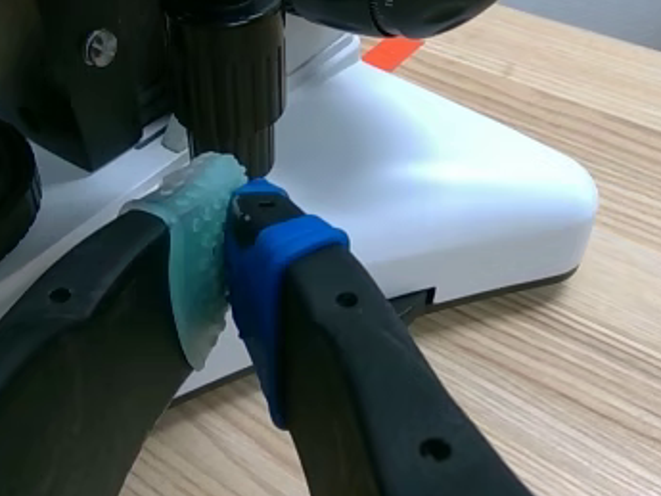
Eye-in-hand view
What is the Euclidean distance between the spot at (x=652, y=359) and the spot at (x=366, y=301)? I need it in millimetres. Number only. 198
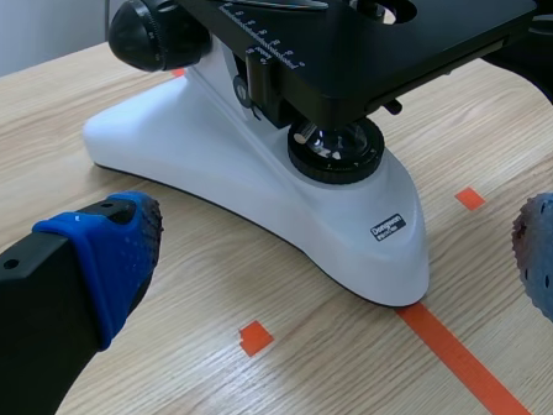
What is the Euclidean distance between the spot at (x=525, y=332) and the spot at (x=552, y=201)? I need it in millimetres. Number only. 269
